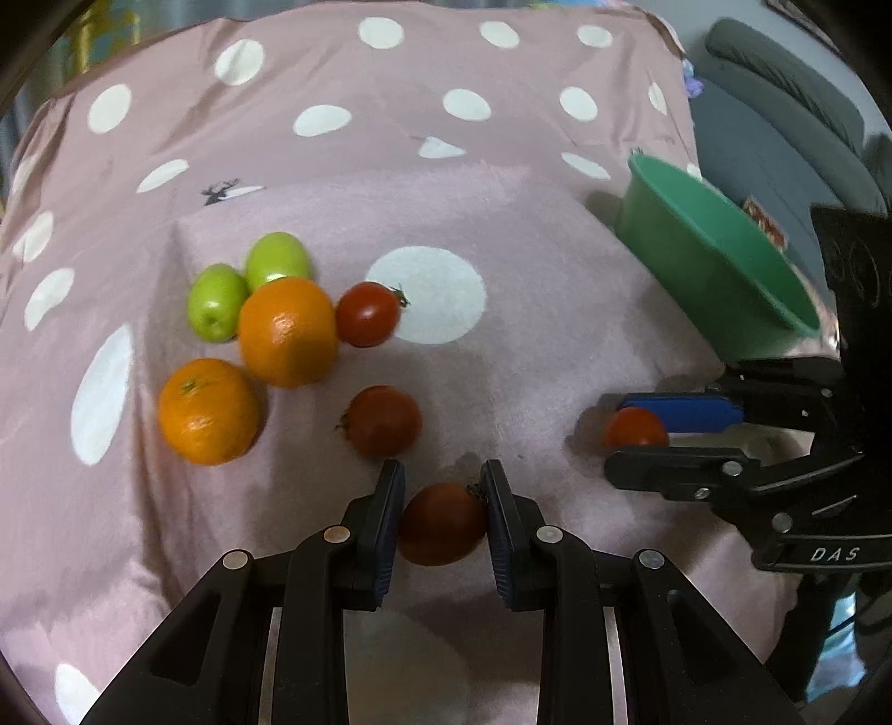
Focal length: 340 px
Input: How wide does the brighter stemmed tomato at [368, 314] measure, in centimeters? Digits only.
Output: 2.9
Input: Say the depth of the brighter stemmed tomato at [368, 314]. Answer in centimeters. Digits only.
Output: 14.7
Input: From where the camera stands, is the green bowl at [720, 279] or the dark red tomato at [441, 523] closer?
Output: dark red tomato
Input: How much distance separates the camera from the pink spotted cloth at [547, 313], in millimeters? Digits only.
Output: 179
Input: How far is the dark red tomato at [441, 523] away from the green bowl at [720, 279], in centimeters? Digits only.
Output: 18.6
